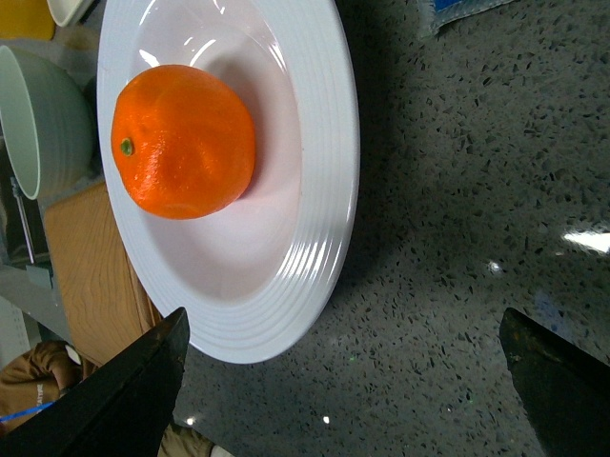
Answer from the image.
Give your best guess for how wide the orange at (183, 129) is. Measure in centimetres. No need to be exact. 7cm
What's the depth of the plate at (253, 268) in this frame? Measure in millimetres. The depth is 199mm.
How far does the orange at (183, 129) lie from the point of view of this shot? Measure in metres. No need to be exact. The depth is 0.16m.
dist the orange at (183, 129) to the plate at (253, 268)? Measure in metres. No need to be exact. Roughly 0.08m.
